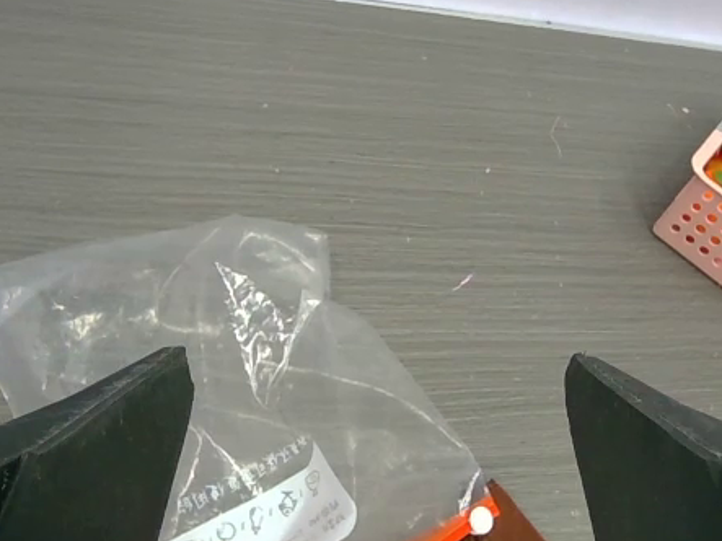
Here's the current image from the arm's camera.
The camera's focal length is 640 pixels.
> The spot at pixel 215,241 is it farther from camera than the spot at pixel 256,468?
yes
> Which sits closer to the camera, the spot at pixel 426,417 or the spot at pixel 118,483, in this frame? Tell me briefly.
The spot at pixel 118,483, it seems.
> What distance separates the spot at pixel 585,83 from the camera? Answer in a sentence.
Its depth is about 25.7 inches.
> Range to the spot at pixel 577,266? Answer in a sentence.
The camera is 20.7 inches from the spot at pixel 577,266.
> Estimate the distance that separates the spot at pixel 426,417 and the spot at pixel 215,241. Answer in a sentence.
I'd say 7.8 inches.
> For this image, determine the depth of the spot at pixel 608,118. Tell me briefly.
Depth: 24.8 inches.
